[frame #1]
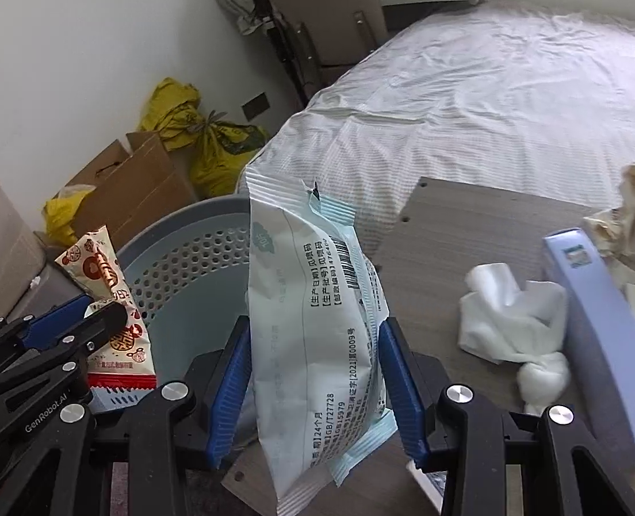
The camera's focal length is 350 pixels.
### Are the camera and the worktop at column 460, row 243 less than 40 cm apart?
yep

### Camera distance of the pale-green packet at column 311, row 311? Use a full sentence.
The camera sees the pale-green packet at column 311, row 311 at a depth of 10.4 cm.

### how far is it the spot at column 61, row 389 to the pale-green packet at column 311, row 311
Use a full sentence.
The distance separating the spot at column 61, row 389 and the pale-green packet at column 311, row 311 is roughly 11.0 cm.

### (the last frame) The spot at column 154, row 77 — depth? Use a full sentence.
By my estimate, the spot at column 154, row 77 is 116.0 cm from the camera.

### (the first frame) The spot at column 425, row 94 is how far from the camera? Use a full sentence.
The depth of the spot at column 425, row 94 is 64.2 cm.

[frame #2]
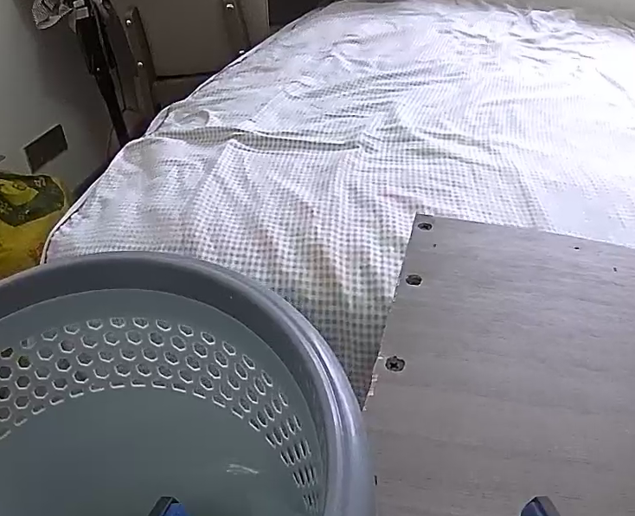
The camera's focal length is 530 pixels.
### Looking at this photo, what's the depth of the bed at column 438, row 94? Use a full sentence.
Seen from the camera, the bed at column 438, row 94 lies at a depth of 72.6 cm.

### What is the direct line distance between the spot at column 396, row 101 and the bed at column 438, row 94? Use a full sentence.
Going straight from the spot at column 396, row 101 to the bed at column 438, row 94 covers 6.8 cm.

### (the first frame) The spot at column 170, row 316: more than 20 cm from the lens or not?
yep

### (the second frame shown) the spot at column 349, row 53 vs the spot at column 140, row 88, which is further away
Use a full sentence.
Comparing the spot at column 140, row 88 and the spot at column 349, row 53, the more distant object is the spot at column 140, row 88.

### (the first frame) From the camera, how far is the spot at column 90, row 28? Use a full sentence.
From where the picture was taken, the spot at column 90, row 28 is about 88.0 cm away.

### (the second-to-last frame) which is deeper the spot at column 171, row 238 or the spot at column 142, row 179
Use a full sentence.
Comparing how far the spot at column 171, row 238 and the spot at column 142, row 179 are from the camera, the farther is the spot at column 142, row 179.

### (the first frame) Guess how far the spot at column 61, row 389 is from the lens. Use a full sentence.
The camera is separated from the spot at column 61, row 389 by 11.0 cm.

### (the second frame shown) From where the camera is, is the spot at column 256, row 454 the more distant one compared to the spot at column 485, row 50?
nope

